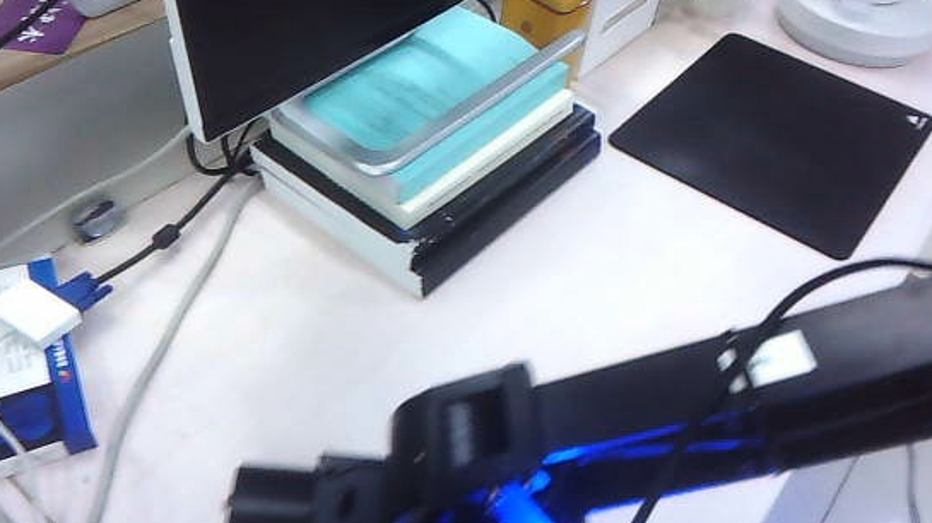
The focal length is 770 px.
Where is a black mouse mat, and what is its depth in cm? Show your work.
Position in the image: (778, 129)
Edge pixels: (670, 82), (892, 193)
Size in pixels = sqrt((892 - 670)^2 + (193 - 82)^2) = 248 px
Physical size ≈ 27.1 cm
Depth = focal length * physical size / size in pixels = 770 * 27.1 / 248 = 84.1 cm
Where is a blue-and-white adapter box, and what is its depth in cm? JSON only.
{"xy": [0, 368], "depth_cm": 58.5}
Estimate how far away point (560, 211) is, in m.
0.780
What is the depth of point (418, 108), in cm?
71.0
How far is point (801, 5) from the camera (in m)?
0.993
